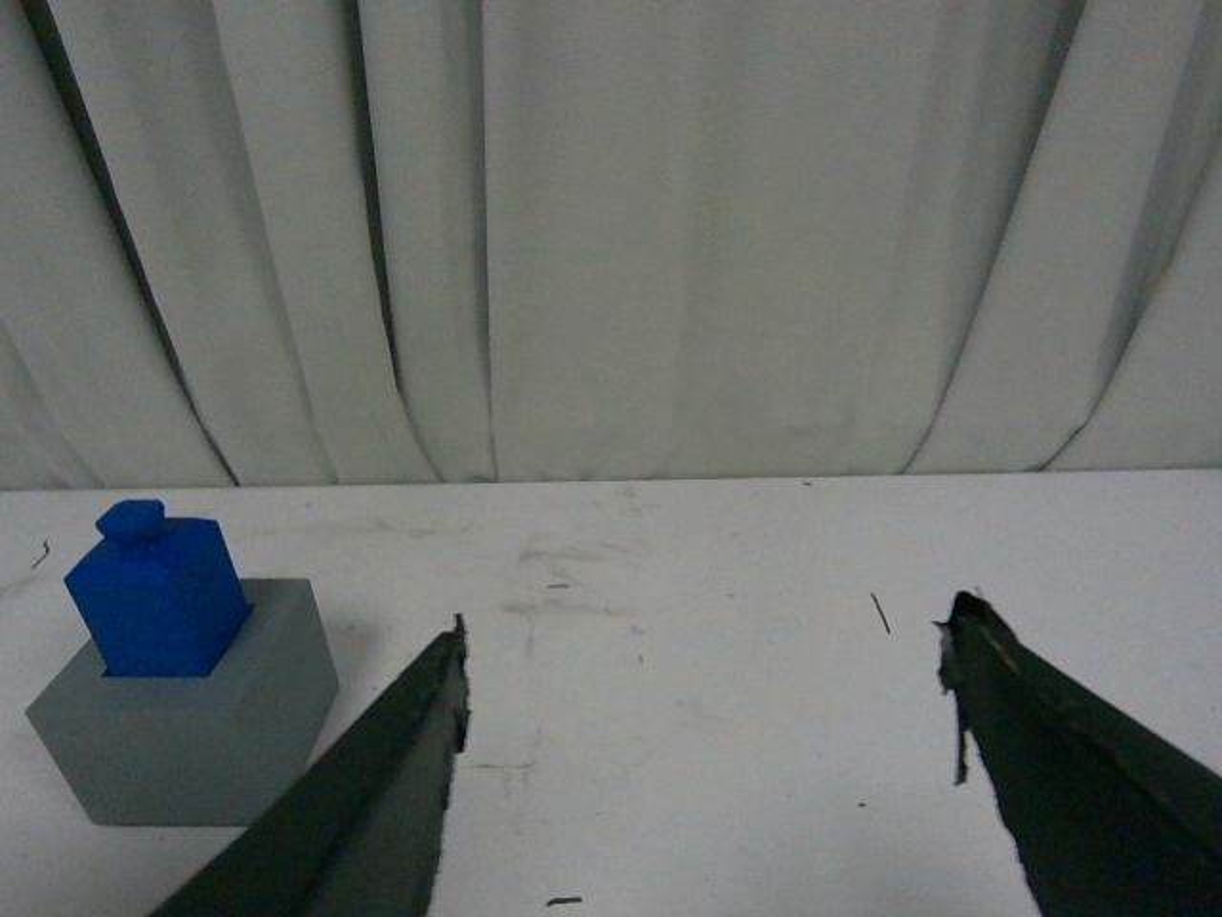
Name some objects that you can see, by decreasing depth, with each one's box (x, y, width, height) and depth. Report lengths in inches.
1. white curtain: [0, 0, 1222, 487], 19.3 in
2. gray box: [27, 579, 311, 246], 13.0 in
3. blue block with knob: [65, 501, 185, 175], 12.3 in

